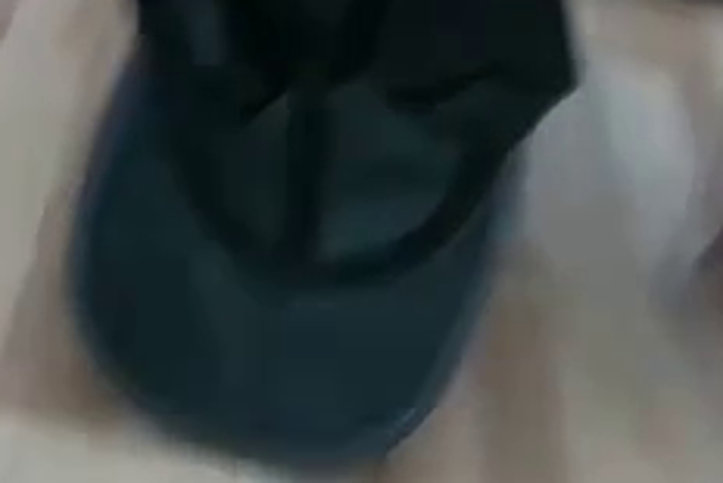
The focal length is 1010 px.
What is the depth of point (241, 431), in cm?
36.2
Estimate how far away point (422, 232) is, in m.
0.405
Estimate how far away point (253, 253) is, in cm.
39.9
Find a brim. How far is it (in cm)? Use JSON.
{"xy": [288, 369], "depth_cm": 37.6}
